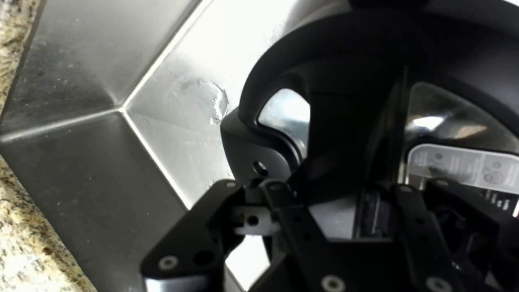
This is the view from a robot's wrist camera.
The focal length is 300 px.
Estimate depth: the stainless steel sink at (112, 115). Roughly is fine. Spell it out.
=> Fifteen inches
